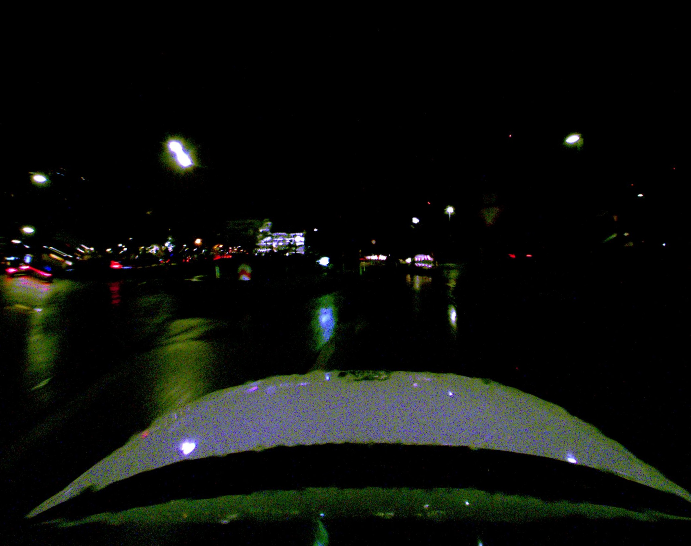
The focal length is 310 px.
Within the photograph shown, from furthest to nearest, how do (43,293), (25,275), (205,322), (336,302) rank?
1. (43,293)
2. (25,275)
3. (336,302)
4. (205,322)

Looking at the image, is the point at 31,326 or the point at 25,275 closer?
the point at 31,326

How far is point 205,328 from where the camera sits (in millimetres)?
7022

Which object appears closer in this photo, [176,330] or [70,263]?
[176,330]

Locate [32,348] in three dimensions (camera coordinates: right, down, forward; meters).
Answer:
(-5.39, 1.27, 5.79)

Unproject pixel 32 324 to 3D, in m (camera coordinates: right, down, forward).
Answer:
(-7.23, 1.16, 7.71)

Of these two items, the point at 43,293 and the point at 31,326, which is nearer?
the point at 31,326

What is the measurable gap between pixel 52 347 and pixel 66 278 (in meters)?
40.0

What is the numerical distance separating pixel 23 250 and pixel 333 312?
42040 millimetres

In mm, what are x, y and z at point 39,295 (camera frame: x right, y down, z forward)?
(-32272, 2245, 34999)

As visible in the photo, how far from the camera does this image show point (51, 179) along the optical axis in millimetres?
34427

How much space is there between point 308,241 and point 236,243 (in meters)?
21.1

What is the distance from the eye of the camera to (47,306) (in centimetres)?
3554

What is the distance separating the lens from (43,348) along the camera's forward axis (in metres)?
5.70

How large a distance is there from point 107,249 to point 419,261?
1426 inches

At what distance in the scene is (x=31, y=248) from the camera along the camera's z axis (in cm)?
3442

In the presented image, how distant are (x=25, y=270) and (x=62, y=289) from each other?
4994 millimetres

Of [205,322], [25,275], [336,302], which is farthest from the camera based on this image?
[25,275]

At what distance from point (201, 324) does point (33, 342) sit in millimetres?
2747

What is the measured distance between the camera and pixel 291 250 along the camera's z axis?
33876mm

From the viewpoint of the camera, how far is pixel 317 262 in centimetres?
3355

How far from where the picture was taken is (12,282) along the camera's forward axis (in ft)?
102

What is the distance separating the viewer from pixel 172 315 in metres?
8.50
